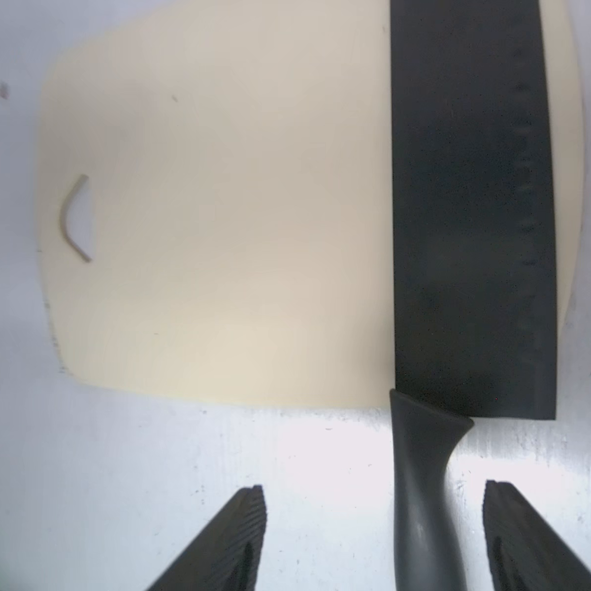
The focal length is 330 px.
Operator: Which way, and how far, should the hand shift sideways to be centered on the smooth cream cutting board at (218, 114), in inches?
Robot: Left by 2.4 inches.
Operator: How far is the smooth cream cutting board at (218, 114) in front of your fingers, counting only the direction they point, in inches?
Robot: Approx. 4.9 inches.
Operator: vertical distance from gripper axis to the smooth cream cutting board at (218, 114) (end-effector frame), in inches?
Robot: Up by 3.6 inches.
